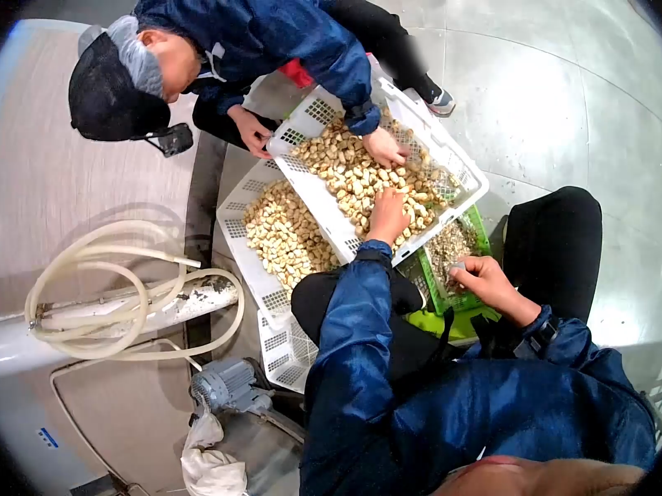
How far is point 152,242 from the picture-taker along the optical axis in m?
1.121

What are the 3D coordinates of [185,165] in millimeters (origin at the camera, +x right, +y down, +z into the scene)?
(-824, -462, 1206)

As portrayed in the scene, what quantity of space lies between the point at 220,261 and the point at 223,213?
526 mm

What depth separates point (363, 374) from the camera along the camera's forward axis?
0.297 metres

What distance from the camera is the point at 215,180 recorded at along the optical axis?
1.351 m

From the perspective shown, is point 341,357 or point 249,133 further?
point 249,133

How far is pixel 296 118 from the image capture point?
64.3 cm

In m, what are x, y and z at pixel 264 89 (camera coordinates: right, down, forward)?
(-0.360, -0.841, 1.119)

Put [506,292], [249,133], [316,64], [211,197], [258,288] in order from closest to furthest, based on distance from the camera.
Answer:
1. [506,292]
2. [316,64]
3. [249,133]
4. [258,288]
5. [211,197]

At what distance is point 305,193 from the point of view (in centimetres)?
64.0

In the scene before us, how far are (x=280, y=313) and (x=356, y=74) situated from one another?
76.3 centimetres

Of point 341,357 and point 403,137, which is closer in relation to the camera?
point 341,357

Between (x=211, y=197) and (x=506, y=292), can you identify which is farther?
(x=211, y=197)

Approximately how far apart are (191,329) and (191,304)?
76.4 centimetres

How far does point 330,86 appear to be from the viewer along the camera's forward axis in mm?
457

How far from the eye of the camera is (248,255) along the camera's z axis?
89.2cm

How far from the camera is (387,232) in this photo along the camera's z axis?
487 mm

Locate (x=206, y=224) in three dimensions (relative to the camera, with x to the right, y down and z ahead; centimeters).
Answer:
(-75.8, -14.3, 140.7)

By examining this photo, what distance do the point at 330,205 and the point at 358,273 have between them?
307 millimetres

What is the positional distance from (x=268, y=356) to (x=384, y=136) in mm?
976

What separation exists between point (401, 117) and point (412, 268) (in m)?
0.509

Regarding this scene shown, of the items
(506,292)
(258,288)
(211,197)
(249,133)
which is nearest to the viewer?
(506,292)

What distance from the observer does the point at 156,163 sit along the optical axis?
103.6 centimetres
